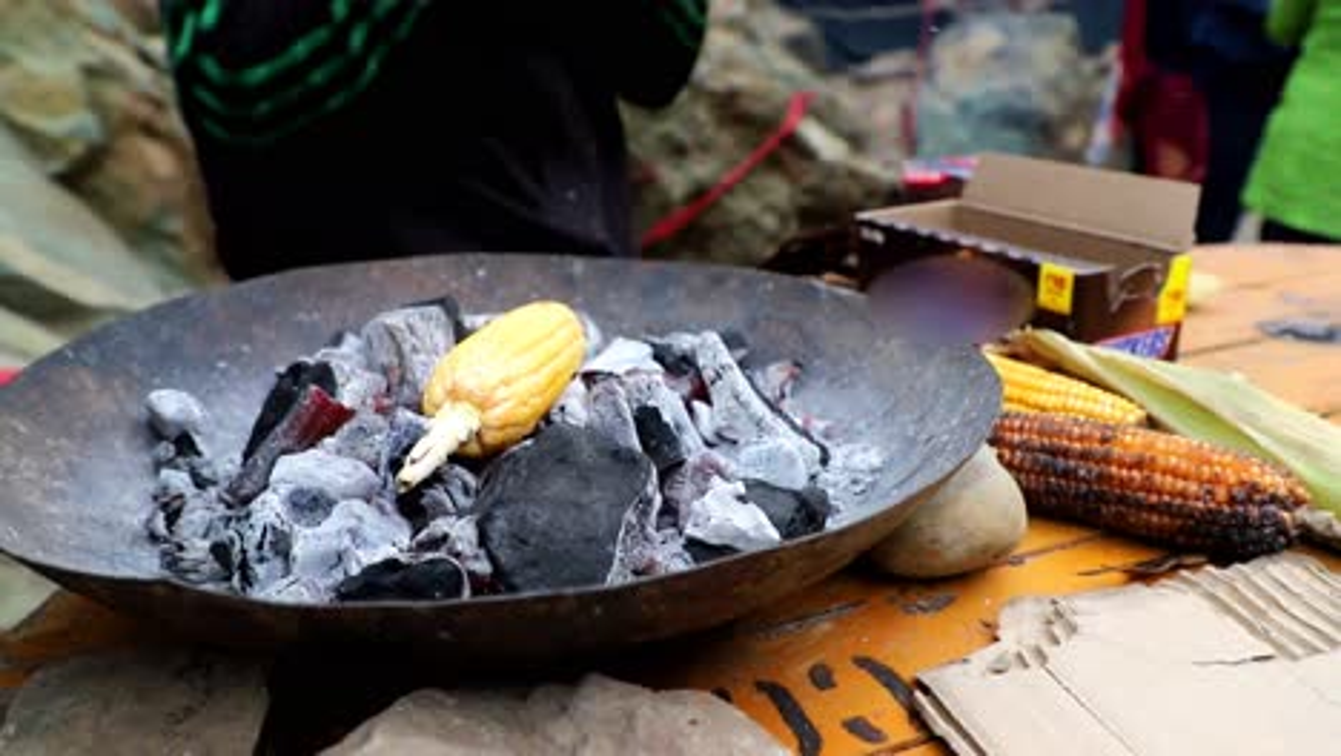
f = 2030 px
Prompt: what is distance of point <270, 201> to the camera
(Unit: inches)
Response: Roughly 55.1 inches.

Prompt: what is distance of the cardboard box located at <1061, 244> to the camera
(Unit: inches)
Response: Roughly 54.8 inches.

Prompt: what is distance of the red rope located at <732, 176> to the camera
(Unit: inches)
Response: Roughly 95.1 inches.

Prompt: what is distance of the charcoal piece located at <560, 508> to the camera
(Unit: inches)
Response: Roughly 37.3 inches.

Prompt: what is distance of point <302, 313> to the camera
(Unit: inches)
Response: Roughly 47.8 inches.

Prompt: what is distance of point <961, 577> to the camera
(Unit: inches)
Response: Roughly 42.1 inches.

